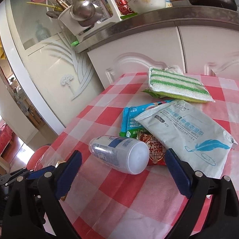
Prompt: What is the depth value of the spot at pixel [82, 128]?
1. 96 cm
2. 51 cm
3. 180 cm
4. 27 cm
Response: 4

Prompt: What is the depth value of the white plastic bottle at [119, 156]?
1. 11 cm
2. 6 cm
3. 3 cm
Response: 1

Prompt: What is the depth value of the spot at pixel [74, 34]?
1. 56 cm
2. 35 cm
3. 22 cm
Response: 2

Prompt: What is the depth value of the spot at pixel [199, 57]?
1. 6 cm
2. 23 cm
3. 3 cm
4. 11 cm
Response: 2

